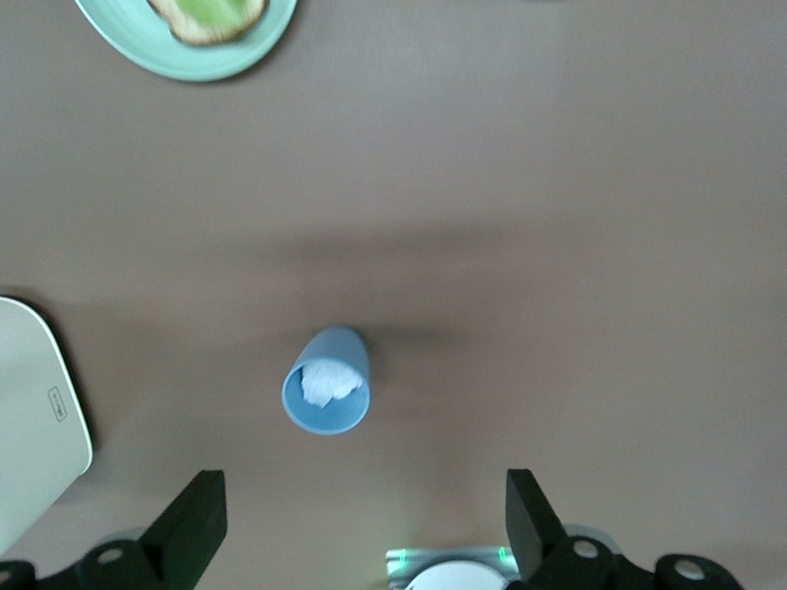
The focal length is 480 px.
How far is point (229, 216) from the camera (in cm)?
47.9
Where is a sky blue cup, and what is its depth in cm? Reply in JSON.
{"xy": [340, 344], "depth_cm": 46.7}
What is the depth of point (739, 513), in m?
0.621
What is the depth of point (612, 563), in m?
0.099
